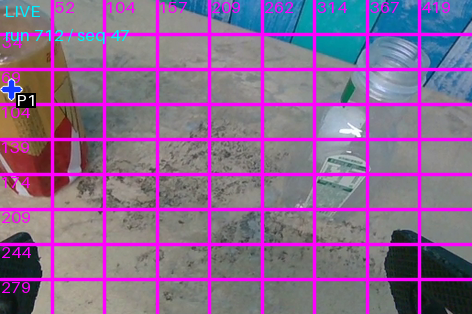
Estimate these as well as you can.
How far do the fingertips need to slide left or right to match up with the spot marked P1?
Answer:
Should be 4.8 inches left.
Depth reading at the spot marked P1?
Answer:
Approximately 8.5 inches.
